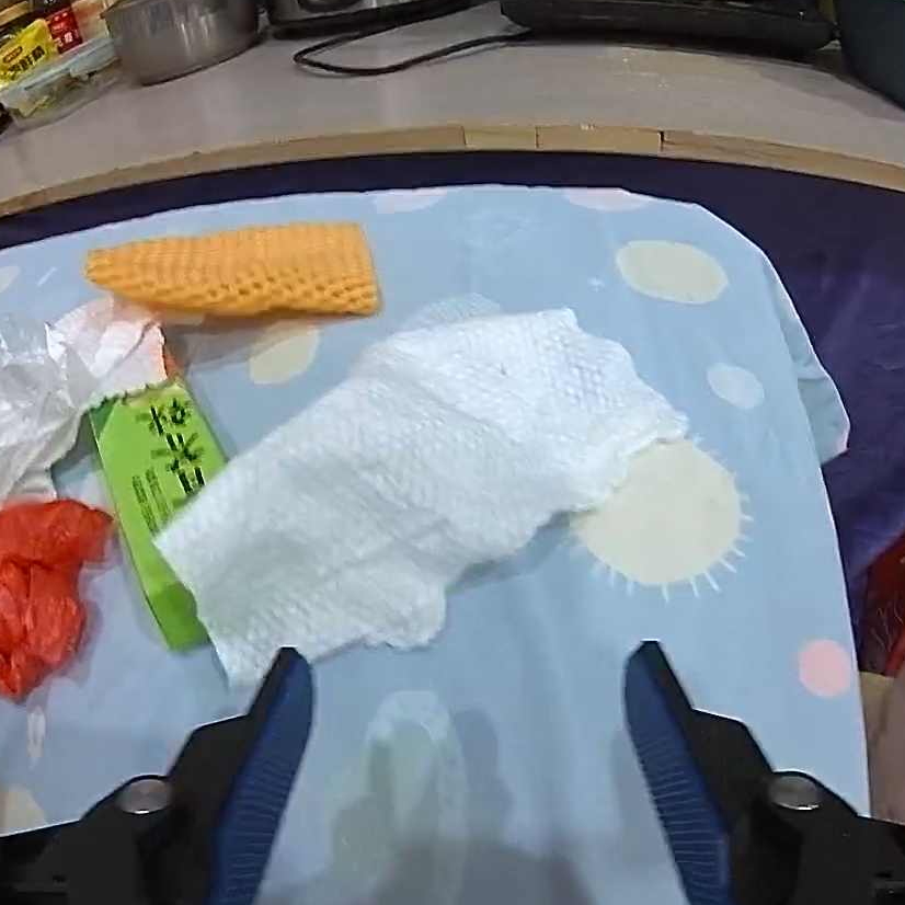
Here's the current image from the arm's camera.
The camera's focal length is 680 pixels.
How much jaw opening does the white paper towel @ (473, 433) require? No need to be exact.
Just about 6 centimeters.
